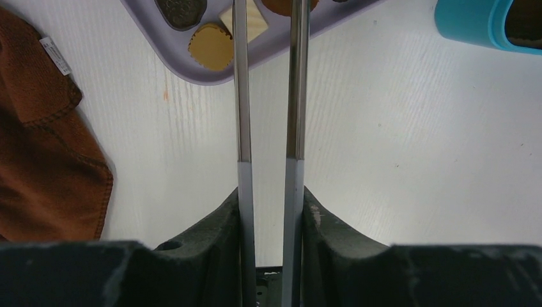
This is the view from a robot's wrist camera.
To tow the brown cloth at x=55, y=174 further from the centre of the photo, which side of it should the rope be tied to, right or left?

left

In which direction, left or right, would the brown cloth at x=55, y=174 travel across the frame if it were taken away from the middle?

left

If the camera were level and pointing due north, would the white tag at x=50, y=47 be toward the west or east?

west

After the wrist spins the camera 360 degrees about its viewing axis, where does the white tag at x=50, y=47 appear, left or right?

left

